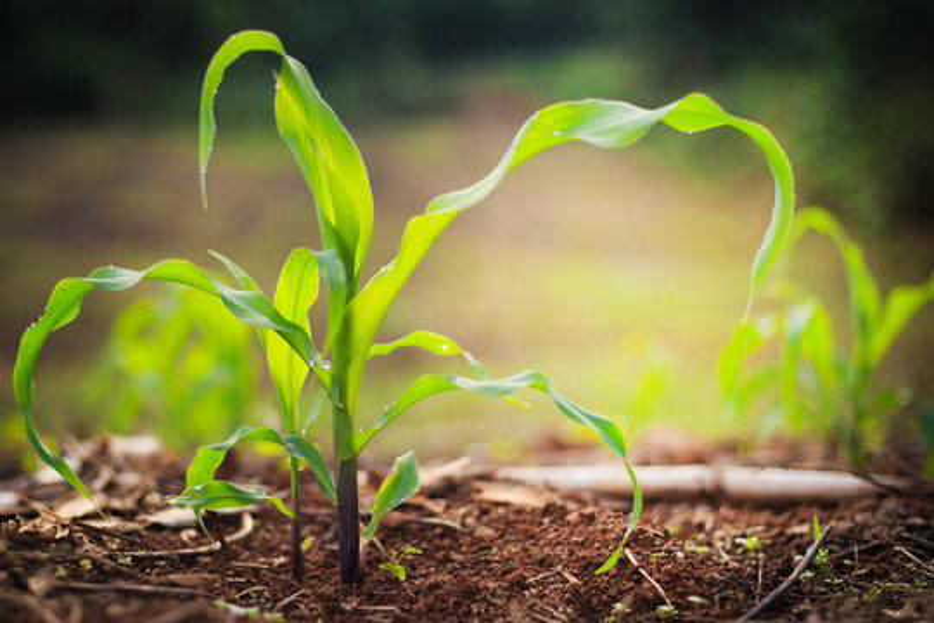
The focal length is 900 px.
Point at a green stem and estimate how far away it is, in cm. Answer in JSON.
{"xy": [346, 499], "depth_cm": 48.4}
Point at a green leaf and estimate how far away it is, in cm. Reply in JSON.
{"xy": [528, 146], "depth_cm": 44.9}
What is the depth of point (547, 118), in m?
0.444
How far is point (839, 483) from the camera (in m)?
0.641
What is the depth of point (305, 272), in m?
0.486
